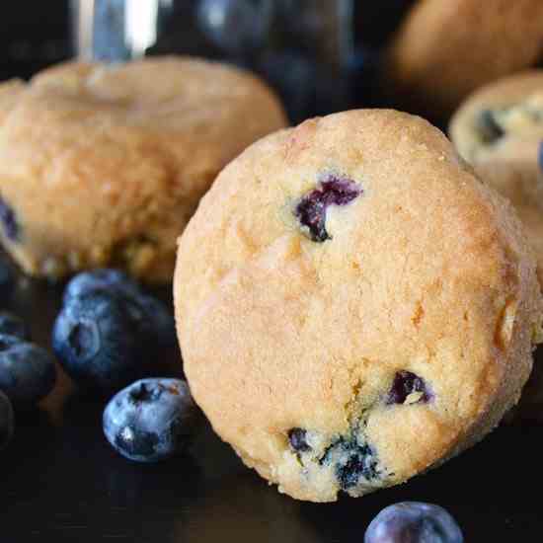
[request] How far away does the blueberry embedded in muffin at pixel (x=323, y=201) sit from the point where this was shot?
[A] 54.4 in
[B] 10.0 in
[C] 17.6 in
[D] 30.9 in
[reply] [B] 10.0 in
